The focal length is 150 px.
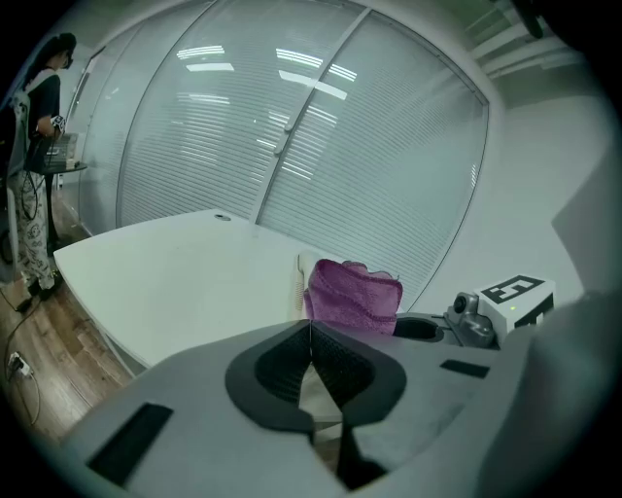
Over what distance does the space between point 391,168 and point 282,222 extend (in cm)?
56.9

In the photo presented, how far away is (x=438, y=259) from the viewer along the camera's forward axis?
74.7cm

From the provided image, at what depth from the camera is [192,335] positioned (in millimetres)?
132

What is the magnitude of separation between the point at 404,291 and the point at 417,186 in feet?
2.023

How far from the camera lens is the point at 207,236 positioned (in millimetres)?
355

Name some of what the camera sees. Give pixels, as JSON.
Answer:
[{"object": "cloth", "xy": [353, 293]}]

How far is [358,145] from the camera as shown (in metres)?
0.554

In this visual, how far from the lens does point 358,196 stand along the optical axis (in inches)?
24.83

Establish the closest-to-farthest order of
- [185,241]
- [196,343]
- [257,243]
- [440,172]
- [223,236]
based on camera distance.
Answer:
[196,343]
[185,241]
[223,236]
[257,243]
[440,172]

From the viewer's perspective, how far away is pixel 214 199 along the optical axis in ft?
1.926

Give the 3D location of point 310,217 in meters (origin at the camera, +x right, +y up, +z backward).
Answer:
(-0.007, 0.136, -0.657)

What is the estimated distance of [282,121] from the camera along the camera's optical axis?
0.497 m

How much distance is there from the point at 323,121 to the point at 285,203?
0.405 metres

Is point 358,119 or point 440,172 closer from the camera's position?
point 358,119

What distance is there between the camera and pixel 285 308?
0.821ft

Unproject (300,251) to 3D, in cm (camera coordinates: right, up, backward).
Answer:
(-4.4, -1.6, -56.5)

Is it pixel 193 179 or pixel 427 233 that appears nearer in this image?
pixel 193 179

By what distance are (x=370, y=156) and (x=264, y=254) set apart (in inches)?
23.94
